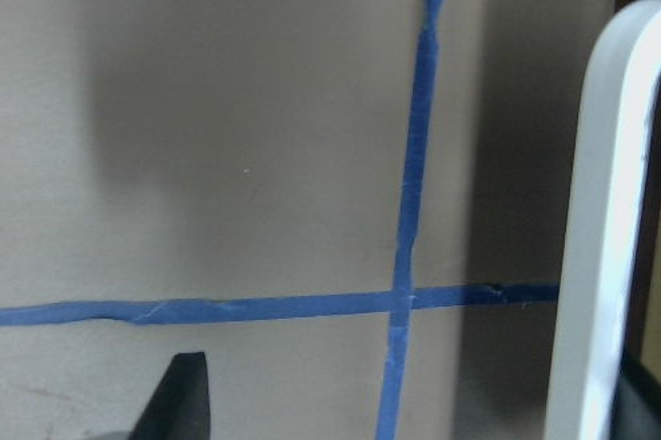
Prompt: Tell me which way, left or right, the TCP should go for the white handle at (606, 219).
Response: right

